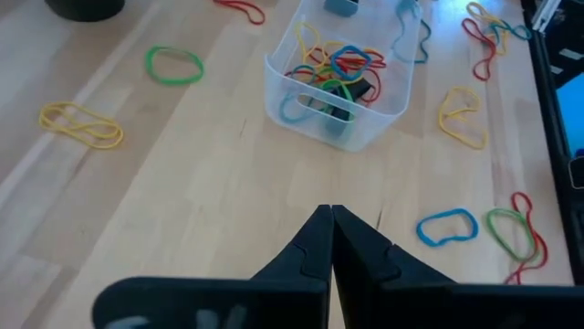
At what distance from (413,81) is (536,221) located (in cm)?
22.7

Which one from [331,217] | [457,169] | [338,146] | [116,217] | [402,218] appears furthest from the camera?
[457,169]

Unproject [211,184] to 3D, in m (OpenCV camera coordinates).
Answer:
(-0.080, 0.016, 0.285)

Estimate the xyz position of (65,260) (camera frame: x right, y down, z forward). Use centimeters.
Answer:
(-18.2, 7.4, 23.2)

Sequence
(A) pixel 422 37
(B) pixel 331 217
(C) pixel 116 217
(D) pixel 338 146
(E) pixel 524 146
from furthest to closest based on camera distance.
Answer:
(A) pixel 422 37
(E) pixel 524 146
(D) pixel 338 146
(C) pixel 116 217
(B) pixel 331 217

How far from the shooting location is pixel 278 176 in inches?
11.93

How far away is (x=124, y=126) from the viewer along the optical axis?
0.961 feet

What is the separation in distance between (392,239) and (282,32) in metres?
0.298

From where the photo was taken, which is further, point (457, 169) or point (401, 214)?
point (457, 169)

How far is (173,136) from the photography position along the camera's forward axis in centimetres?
29.9

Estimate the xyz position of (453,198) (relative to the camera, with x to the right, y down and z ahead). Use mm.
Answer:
(180, 35, 335)

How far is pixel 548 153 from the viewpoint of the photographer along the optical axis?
40.5 cm

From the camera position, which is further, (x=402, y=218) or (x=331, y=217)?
(x=402, y=218)

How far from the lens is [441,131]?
14.84 inches

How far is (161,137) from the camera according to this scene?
0.295m

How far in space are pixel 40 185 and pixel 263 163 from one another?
0.643 ft

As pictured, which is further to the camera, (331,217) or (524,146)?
(524,146)

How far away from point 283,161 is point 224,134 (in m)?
0.068

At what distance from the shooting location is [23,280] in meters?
0.222

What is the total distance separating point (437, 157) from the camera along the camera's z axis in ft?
1.170

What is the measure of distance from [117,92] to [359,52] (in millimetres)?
288

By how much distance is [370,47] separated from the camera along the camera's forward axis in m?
0.420

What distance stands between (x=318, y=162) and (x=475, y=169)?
0.202 metres
